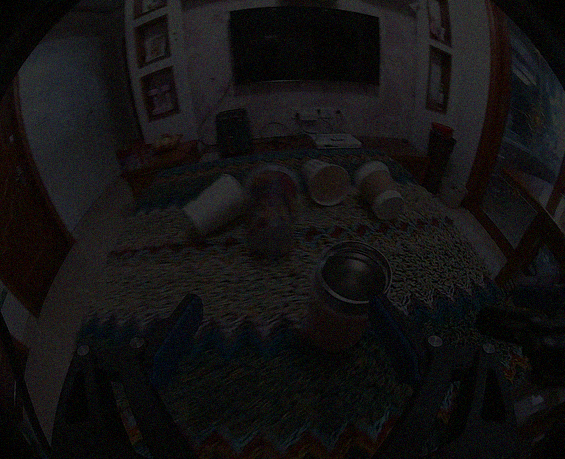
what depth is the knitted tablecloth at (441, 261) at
I'd say 10.4 in.
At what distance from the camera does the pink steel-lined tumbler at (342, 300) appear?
It's 5.2 in away.
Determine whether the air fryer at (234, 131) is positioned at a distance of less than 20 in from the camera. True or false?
False
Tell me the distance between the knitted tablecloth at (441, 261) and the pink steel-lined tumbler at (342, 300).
roughly 9.5 in
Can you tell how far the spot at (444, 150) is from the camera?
Roughly 49.5 in from the viewpoint.
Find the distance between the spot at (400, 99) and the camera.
Roughly 53.4 in from the viewpoint.
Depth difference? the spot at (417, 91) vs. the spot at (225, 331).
Around 40.6 in deeper.
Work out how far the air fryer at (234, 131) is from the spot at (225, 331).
approx 50.7 in
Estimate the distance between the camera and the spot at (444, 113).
Around 51.4 in.
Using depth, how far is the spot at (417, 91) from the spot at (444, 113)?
Close to 13.8 in.
